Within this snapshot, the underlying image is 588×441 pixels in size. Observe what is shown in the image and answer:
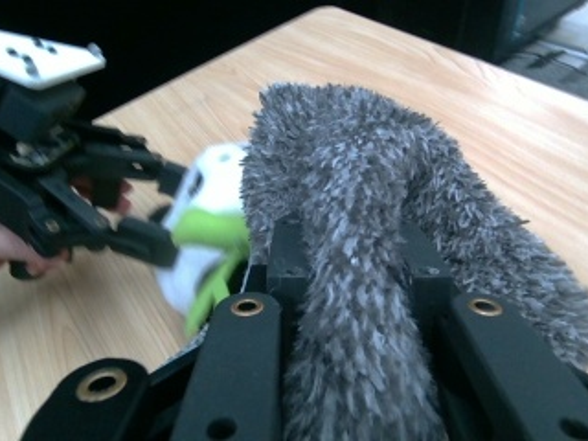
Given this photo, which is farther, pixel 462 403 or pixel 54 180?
pixel 54 180

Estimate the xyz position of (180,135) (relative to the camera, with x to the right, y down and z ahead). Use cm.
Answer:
(-12.2, -9.3, 43.7)

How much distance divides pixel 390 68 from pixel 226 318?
0.441m

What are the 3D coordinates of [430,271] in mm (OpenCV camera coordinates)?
(27, 10, 77)

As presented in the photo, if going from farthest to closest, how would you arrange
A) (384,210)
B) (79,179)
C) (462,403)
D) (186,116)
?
(186,116) → (79,179) → (384,210) → (462,403)

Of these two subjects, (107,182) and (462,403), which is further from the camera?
(107,182)

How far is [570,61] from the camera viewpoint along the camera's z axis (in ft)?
4.656

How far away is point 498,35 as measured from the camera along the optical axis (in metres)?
1.318

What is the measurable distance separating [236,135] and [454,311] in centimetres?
37.5

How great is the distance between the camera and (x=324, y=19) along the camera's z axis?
55.5 centimetres

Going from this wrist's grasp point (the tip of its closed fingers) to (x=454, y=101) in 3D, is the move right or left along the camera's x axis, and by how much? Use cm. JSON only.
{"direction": "right", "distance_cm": 14.7}

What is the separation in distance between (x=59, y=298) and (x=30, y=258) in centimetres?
8.6

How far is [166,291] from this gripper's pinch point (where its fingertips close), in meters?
0.156

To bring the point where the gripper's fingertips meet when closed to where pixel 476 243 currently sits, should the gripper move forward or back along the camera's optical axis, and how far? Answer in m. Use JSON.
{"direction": "back", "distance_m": 0.020}

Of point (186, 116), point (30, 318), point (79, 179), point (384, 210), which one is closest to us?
point (384, 210)

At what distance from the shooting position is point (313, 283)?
7.8cm

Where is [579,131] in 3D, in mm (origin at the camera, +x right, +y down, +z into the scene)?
(249, -78, 336)

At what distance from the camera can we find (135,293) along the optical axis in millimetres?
313

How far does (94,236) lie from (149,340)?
0.335ft

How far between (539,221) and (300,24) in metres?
0.422

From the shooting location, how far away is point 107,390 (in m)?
0.058

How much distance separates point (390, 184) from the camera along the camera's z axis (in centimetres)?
9.3

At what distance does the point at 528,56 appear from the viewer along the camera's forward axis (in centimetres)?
148.4

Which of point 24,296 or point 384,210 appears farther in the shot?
point 24,296

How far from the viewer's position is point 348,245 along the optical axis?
0.080 meters

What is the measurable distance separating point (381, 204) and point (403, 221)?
0.045 ft

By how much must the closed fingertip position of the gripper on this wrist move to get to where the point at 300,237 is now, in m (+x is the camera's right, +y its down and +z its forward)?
(-0.012, -0.003, -0.022)
